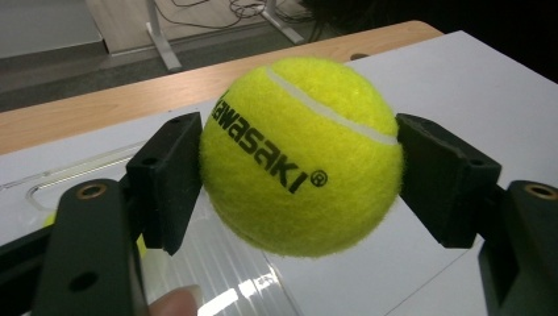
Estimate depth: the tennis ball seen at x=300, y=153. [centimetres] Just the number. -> 8.2
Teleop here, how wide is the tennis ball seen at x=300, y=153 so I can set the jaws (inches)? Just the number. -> 2.7
